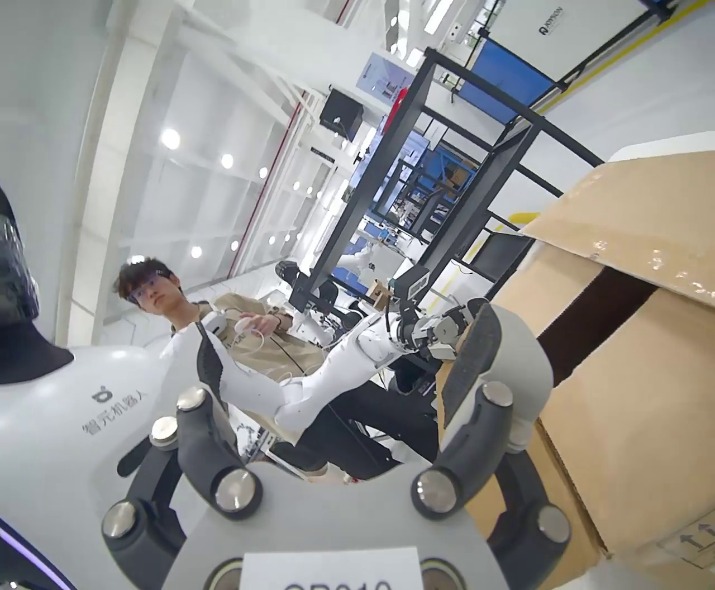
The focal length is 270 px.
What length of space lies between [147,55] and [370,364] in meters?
3.884

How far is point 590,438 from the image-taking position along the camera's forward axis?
15.9cm

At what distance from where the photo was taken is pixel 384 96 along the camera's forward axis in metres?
3.154

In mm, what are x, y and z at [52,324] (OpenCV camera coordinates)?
(-3810, 406, 3253)

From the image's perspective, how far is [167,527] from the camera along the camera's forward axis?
0.063 m

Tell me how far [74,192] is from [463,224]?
409.8cm

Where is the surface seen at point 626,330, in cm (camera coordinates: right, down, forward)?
(18.8, 2.6, 17.4)

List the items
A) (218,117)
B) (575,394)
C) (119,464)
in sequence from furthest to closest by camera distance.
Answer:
(218,117)
(119,464)
(575,394)

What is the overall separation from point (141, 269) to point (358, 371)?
3.119ft

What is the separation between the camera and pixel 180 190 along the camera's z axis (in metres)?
3.953

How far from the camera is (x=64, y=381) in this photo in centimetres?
29.3

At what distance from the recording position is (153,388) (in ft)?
1.115

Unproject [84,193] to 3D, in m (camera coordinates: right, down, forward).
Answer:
(-3.064, -1.142, 2.933)

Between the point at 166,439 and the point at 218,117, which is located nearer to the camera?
the point at 166,439

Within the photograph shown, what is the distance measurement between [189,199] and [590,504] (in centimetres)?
510.8

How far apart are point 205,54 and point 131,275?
3.759m

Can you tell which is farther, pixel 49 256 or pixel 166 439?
pixel 49 256

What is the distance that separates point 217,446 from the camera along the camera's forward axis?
0.217 ft

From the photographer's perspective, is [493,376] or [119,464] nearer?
[493,376]

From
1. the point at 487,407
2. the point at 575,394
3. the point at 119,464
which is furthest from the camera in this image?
the point at 119,464

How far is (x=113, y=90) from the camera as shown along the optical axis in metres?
2.648

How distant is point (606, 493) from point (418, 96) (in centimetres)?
92.9

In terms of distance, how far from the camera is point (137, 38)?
2491 mm
